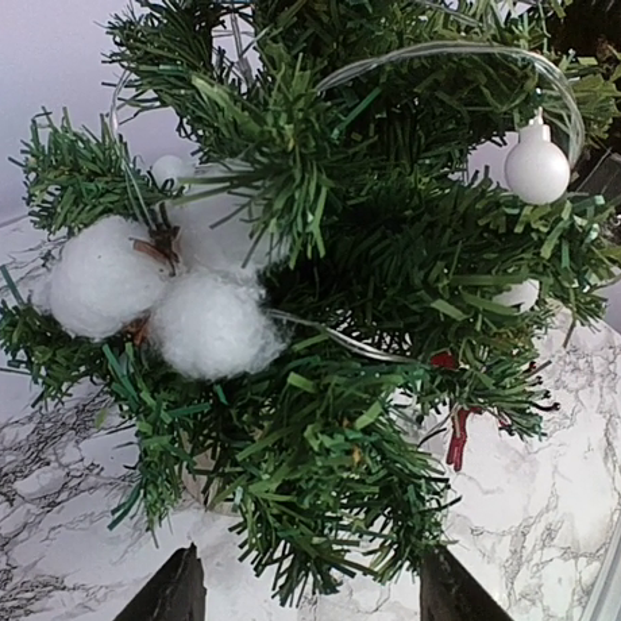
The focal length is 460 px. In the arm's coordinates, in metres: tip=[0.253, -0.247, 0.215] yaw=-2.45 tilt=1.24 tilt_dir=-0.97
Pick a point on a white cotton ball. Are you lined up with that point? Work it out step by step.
White cotton ball: at (104, 284)
Spot straight below the gripper: below the picture
Gap right in the picture ≈ -0.056 m
Gap up in the picture ≈ 0.047 m
Picture right, in the arm's axes = (cos(yaw), sin(yaw)) = (cos(-2.45), sin(-2.45)) = (-0.770, -0.638)
Picture up, in the arm's axes = (-sin(yaw), cos(yaw)) = (0.638, -0.770)
Move = gap right × picture right + gap up × picture up = -0.056 × (-0.770, -0.638) + 0.047 × (0.638, -0.770) = (0.073, 0.000) m
Goal = tip + move = (0.253, -0.247) + (0.073, 0.000) = (0.326, -0.247) m
Distance to move = √(0.073² + 0.000²) = 0.073 m
Lined up (within 0.02 m)? 0.073 ≥ 0.02, so no
